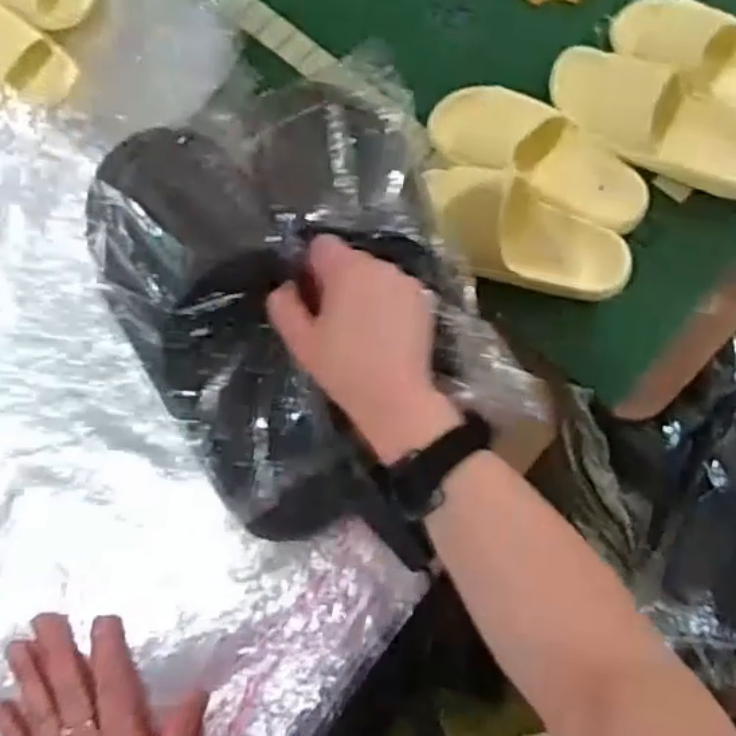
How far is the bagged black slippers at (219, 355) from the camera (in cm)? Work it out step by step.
Edge pixels: (243, 110), (423, 570)
Actual size across the view ≈ 31.7 cm
Size in the image = √((423 - 243)² + (570 - 110)²) = 494 px
Focal length ≈ 780 px
Distance from the camera = focal length × actual size / size in the image = 780 × 31.7 / 494 = 50.1 cm
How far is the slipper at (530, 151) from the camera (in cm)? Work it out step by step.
Edge pixels: (433, 107), (649, 199)
Actual size across the view ≈ 25.5 cm
Size in the image = √((649 - 433)² + (199 - 107)²) = 235 px
Distance from the camera = focal length × actual size / size in the image = 780 × 25.5 / 235 = 84.6 cm
